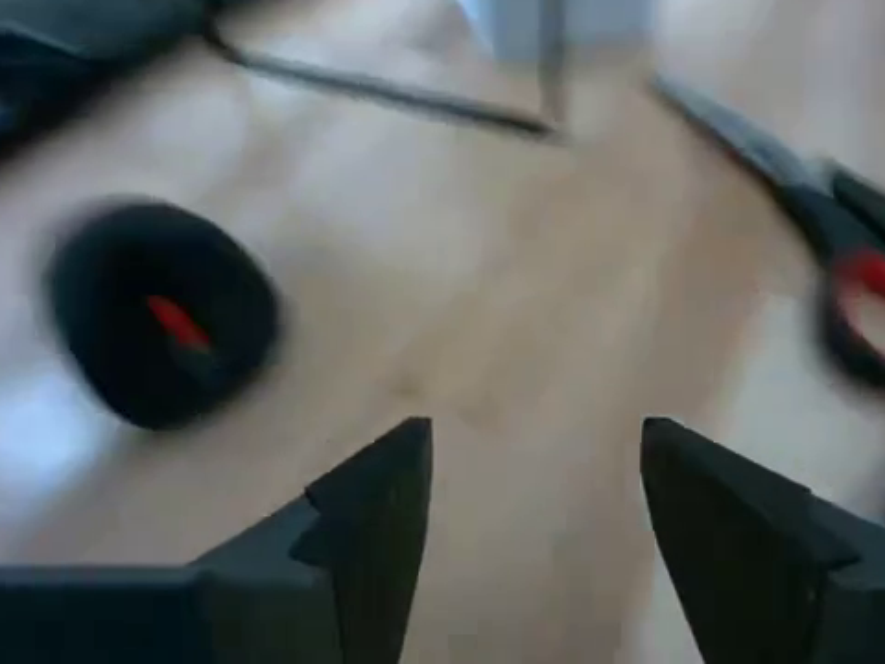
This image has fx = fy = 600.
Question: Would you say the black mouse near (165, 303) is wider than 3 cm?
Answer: yes

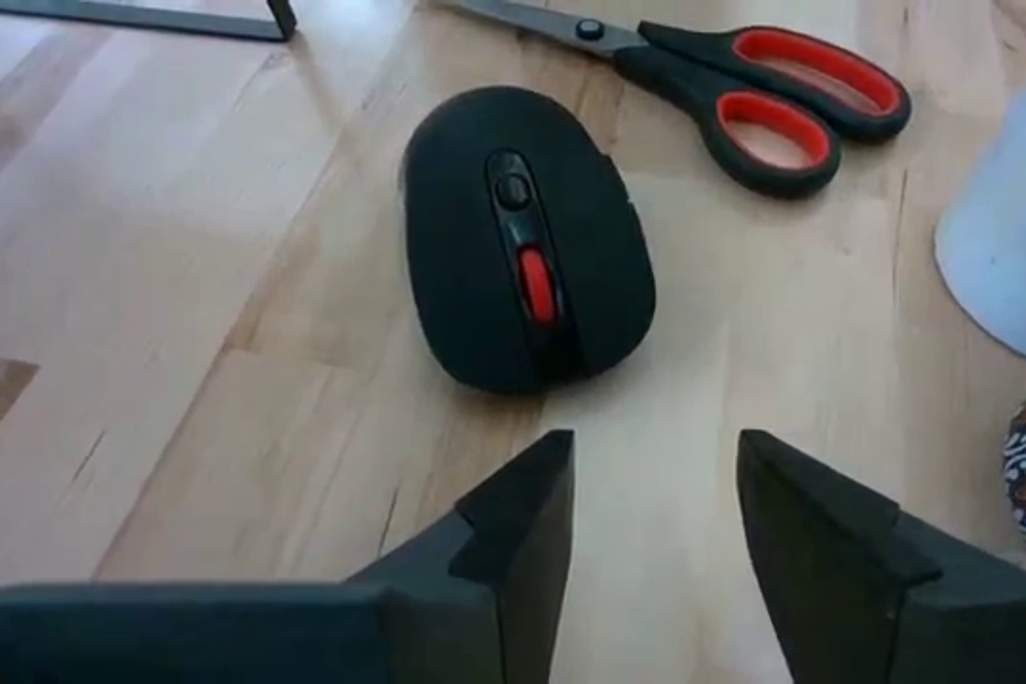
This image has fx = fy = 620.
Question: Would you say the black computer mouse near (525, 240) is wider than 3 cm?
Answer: yes

